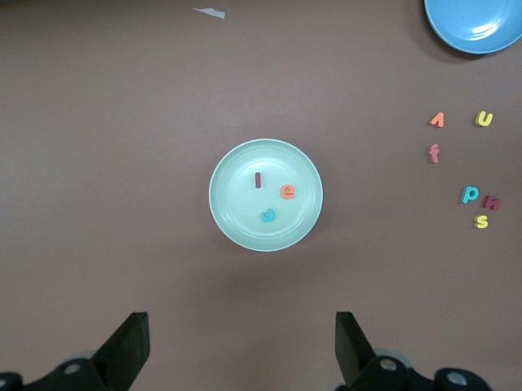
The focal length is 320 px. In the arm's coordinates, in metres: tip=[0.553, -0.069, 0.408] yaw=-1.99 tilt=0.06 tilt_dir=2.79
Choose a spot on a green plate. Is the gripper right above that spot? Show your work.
Green plate: pixel (265, 191)
Where the gripper would land: (256, 200)
Offset right in the picture ≈ 0.016 m
Offset up in the picture ≈ 0.017 m
Picture right, in the arm's axes = (cos(yaw), sin(yaw)) = (cos(-1.99), sin(-1.99)) = (-0.407, -0.913)
Picture up, in the arm's axes = (-sin(yaw), cos(yaw)) = (0.913, -0.407)
Move = offset right · picture right + offset up · picture up = 0.016 · (-0.407, -0.913) + 0.017 · (0.913, -0.407) = (0.009, -0.022) m
Goal = tip + move = (0.553, -0.069) + (0.009, -0.022) = (0.562, -0.091) m
Distance to move = √(0.009² + (-0.022)²) = 0.024 m
Lined up (within 0.02 m)? 0.024 ≥ 0.02, so no
